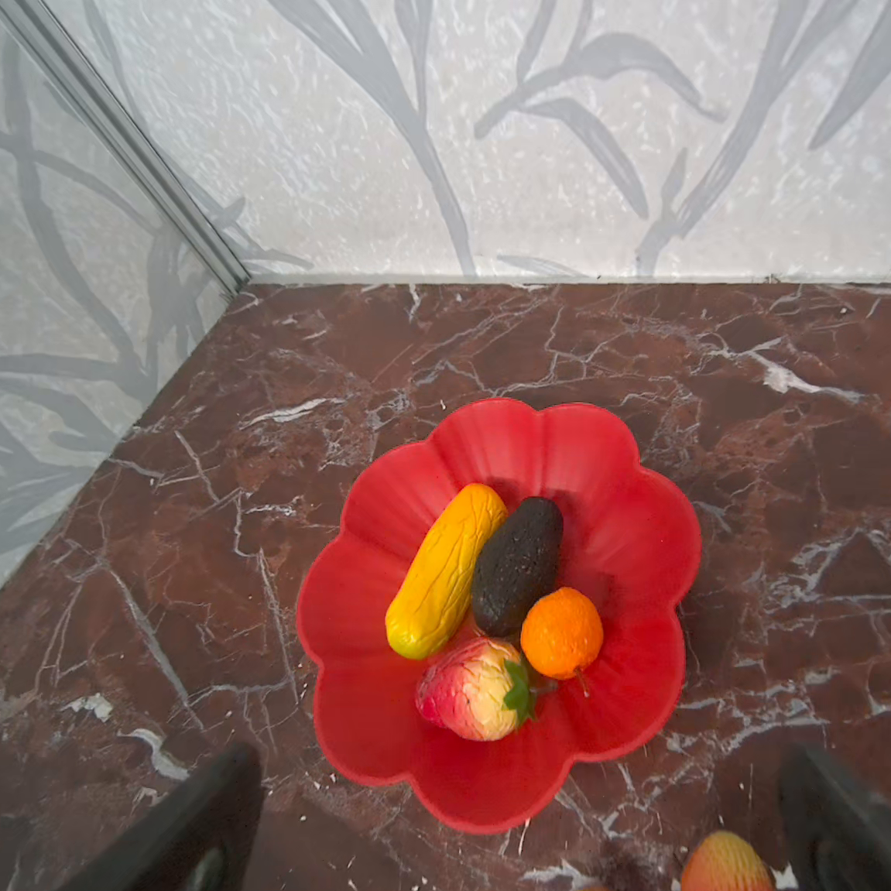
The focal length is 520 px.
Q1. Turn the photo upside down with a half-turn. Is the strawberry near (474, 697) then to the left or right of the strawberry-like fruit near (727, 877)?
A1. right

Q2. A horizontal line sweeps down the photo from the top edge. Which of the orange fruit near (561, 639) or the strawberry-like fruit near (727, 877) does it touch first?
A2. the orange fruit

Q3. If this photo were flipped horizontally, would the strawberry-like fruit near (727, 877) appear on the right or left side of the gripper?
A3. left

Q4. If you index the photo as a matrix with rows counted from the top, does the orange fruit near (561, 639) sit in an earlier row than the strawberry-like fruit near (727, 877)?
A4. yes

